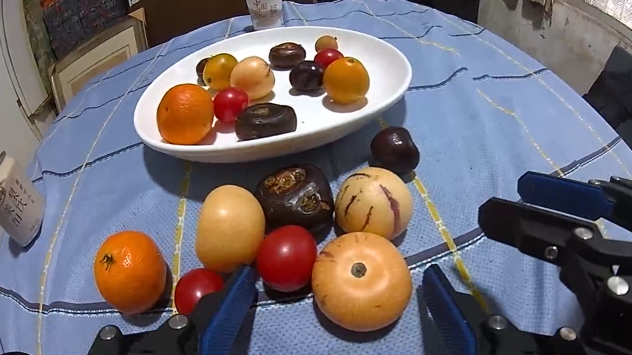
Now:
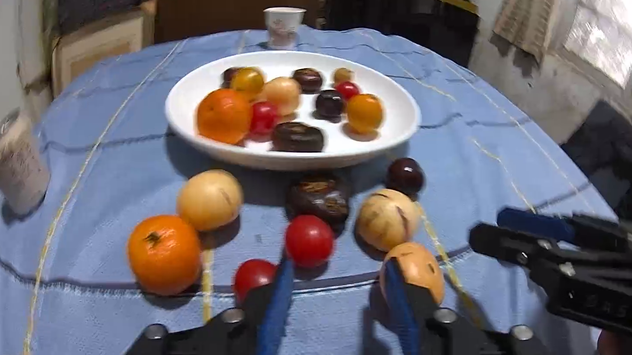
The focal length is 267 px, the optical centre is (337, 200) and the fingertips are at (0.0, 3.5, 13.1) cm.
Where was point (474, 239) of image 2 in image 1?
[486, 221]
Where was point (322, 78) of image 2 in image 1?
[303, 50]
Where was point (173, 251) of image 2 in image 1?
[128, 270]
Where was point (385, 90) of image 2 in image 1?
[374, 52]
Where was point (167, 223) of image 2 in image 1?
[121, 242]
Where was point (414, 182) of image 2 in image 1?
[407, 155]
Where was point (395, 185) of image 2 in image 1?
[381, 161]
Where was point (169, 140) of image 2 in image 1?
[145, 148]
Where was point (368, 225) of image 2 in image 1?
[347, 212]
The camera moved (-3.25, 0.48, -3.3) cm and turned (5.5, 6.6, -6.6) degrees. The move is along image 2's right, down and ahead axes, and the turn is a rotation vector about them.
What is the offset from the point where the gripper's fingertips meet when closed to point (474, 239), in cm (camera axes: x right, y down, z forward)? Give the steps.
Match in image 1: (486, 221)
Lens distortion: too large to triangulate
Estimated depth ≈ 13.8 cm
Right of the camera ≈ 7.8 cm
Down from the camera ≈ 2.2 cm
From the fingertips = (right, down, depth) - fingertips = (7.8, 2.2, 13.8) - (0.0, 3.5, 13.1) = (7.8, -1.3, 0.7) cm
Between the fingers? no
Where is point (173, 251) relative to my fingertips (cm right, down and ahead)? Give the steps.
Match in image 1: (128, 270)
Lens distortion: too large to triangulate
Estimated depth ≈ 11.2 cm
Right of the camera ≈ -8.1 cm
Down from the camera ≈ 2.5 cm
From the fingertips = (right, down, depth) - fingertips = (-8.1, 2.5, 11.2) - (0.0, 3.5, 13.1) = (-8.1, -1.0, -1.9) cm
Between the fingers? no
